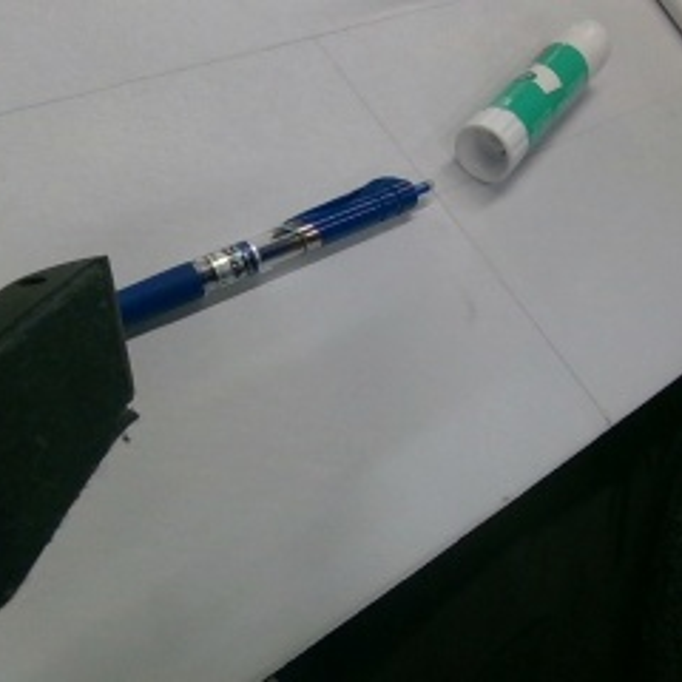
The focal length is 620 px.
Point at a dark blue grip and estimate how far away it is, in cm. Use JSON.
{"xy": [169, 291], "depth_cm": 18.5}
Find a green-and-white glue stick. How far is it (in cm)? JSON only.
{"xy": [504, 132], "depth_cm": 23.0}
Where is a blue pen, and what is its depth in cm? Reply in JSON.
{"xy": [382, 200], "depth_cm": 22.1}
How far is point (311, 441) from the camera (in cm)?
18.5
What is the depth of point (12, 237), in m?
0.191
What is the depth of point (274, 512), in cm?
17.3
